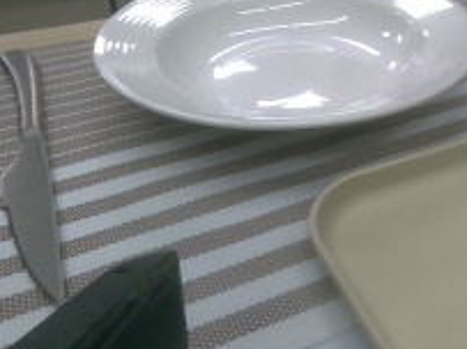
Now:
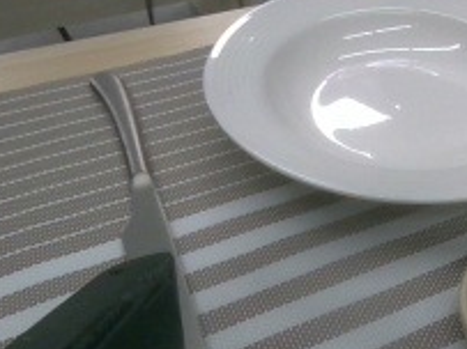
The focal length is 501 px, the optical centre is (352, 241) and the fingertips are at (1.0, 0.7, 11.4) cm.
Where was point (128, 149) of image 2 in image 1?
[23, 108]
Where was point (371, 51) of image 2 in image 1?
[263, 28]
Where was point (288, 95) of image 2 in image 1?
[181, 62]
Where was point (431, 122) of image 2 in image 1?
[314, 79]
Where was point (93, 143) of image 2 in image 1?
out of view
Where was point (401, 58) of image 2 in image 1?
[291, 32]
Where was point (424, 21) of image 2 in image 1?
out of view
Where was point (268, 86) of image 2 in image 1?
[159, 53]
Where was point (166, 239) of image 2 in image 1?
[46, 183]
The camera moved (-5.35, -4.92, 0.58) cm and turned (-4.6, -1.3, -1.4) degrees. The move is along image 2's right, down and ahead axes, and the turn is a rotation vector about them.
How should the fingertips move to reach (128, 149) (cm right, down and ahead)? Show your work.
In image 1: (23, 108)
Lens distortion: small
Corrected for the turn = (23, 108) rotated by (4.6, 1.3, 1.4) degrees = (35, 58)
Disparity in x = 35 − 128 = -93 px
Pixels from centre = 35 − 352 = -317 px
Depth = (focal length × move right − pixels from centre × move ahead) / disparity = (501 × (-5.35) − (-317) × 0.58) / (-93) = (-2680.35 − (-183.86)) / (-93) = -2496.49 / (-93) = 26.8 cm
Right of the camera = (x − centre x) × depth / focal length = (128 − 352) × 26.8 / 501 = -12.0 cm
Down from the camera = (y − centre y) × depth / focal length = (149 − 241) × 26.8 / 501 = -4.9 cm
Offset = (right, down, depth) − fingertips = (-12.0, -4.9, 26.8) − (1.0, 0.7, 11.4) = (-13.0, -5.6, 15.4) cm
Between the fingers? no
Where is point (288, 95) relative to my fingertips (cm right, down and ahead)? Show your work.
In image 1: (181, 62)
Lens distortion: small
Corrected for the turn = (181, 62) rotated by (4.6, 1.3, 1.4) degrees = (193, 13)
Disparity in x = 193 − 288 = -95 px
Pixels from centre = 193 − 352 = -159 px
Depth = (focal length × move right − pixels from centre × move ahead) / disparity = (501 × (-5.35) − (-159) × 0.58) / (-95) = (-2680.35 − (-92.22)) / (-95) = -2588.13 / (-95) = 27.2 cm
Right of the camera = (x − centre x) × depth / focal length = (288 − 352) × 27.2 / 501 = -3.5 cm
Down from the camera = (y − centre y) × depth / focal length = (95 − 241) × 27.2 / 501 = -7.9 cm
Offset = (right, down, depth) − fingertips = (-3.5, -7.9, 27.2) − (1.0, 0.7, 11.4) = (-4.5, -8.6, 15.8) cm
Between the fingers? no
